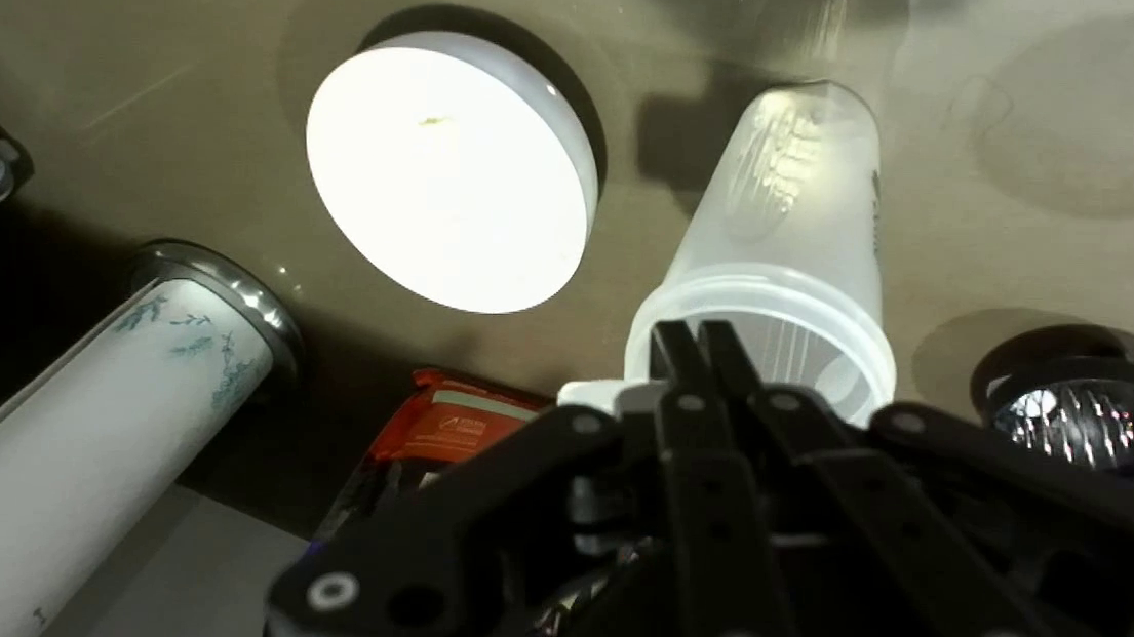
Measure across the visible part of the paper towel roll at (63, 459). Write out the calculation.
Real span ≈ 12.1 cm
Edge pixels: (3, 407), (134, 522)
Apparent span = √((134 - 3)² + (522 - 407)²) = 174 px
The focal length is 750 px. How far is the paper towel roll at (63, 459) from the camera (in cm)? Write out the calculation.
Distance from the camera = focal length · real span / apparent span = 750 · 12.1 / 174 = 52.2 cm
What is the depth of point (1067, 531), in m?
0.10
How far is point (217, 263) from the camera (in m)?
0.62
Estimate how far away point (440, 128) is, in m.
0.38
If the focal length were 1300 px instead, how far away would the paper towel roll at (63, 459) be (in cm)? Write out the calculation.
Distance from the camera = focal length · real span / apparent span = 1300 · 12.1 / 174 = 90.4 cm
